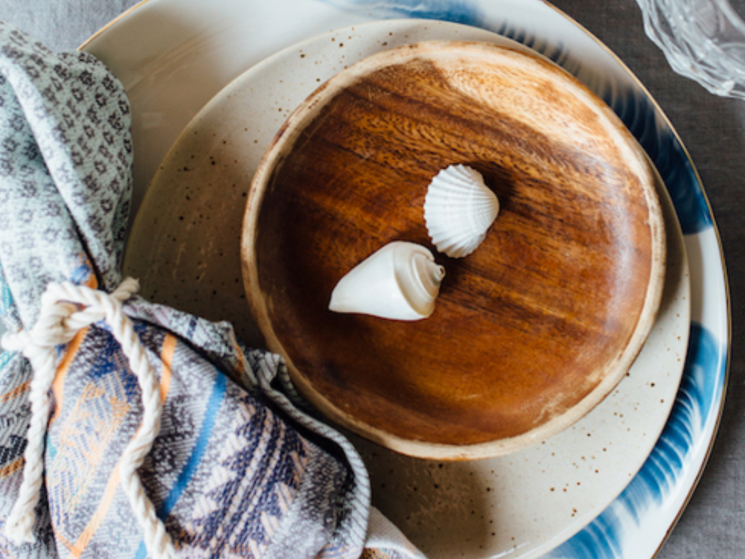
The span of the wooden bowl near (494, 296) from edge to edge is 15.2 centimeters.
The estimated depth of the wooden bowl near (494, 296) from the camera is 40.9 centimeters.
As the crow flies, the patterned cloth napkin near (156, 468) to the wooden bowl near (494, 296) is 13.4 centimeters.
